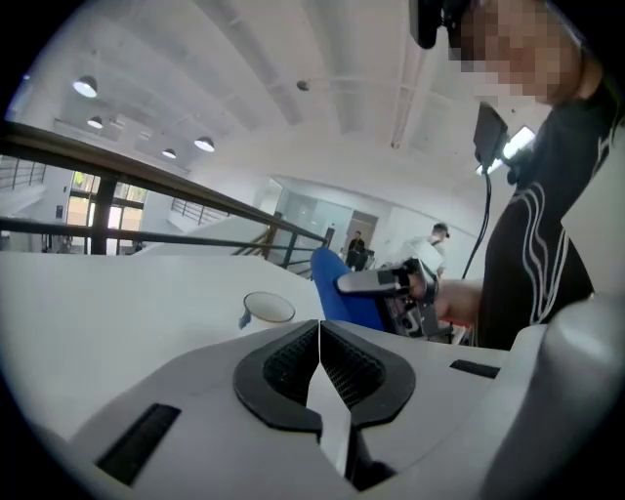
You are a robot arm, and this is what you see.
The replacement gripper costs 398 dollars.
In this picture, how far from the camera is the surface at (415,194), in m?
Its depth is about 2.7 meters.

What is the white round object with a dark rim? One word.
Cup

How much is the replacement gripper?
The replacement gripper costs 398 dollars.

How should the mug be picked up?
Grip it gently by its handle or side and keep it upright.

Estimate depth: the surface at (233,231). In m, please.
Maybe 2.5 meters.

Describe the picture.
A fisheye view past a gripper's black jaws shows a white surface with a mug, a person in a black top holding a device, a dark railing, and people in the background of a bright indoor space.

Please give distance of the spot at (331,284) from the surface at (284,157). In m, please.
Approximately 4.1 meters.

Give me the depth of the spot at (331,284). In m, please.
Around 0.2 meters.

